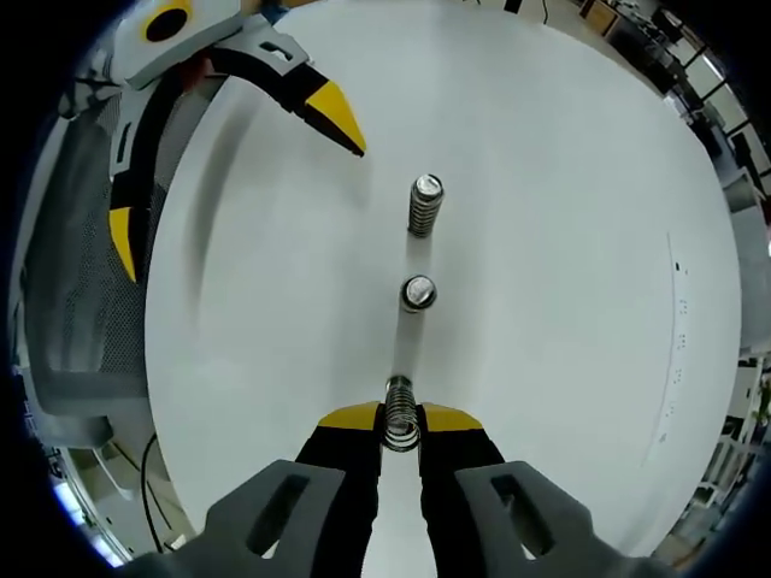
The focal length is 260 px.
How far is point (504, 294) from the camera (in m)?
0.158
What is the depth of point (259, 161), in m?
0.168
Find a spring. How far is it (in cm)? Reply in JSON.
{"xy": [427, 193], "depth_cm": 10.6}
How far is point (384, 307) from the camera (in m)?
0.158
